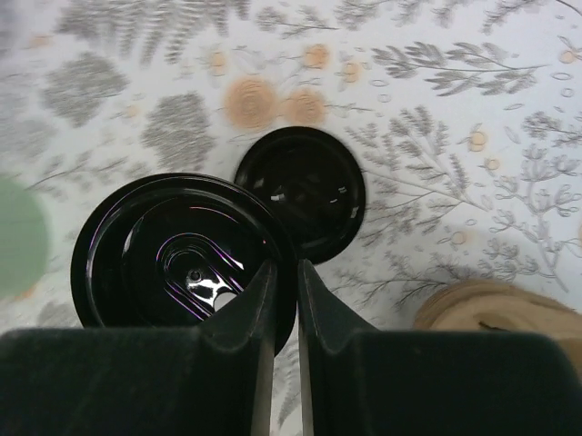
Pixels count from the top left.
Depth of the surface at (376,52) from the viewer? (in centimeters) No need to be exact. 25
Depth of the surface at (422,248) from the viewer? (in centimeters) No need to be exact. 25
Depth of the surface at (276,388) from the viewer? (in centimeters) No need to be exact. 28
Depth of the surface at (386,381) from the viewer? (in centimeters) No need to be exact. 4
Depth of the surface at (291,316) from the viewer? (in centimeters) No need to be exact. 15
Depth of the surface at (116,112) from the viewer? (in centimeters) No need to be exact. 28
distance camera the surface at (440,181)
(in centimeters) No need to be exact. 25
